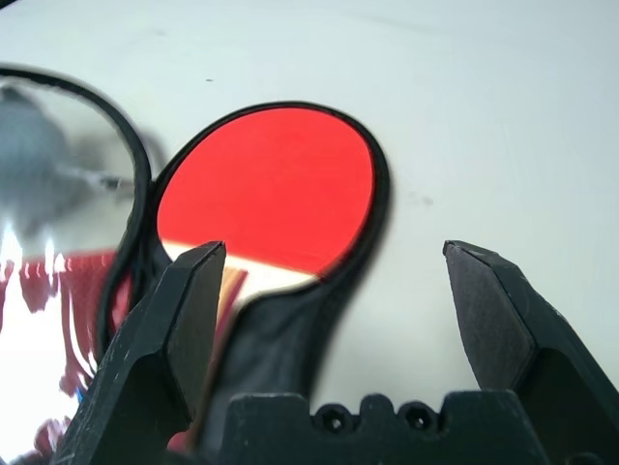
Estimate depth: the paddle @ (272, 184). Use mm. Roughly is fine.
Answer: 255
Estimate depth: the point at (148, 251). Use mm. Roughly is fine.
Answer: 244
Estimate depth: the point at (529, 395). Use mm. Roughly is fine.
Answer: 82
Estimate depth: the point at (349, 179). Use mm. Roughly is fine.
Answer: 251
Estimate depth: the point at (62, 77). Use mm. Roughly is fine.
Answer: 405
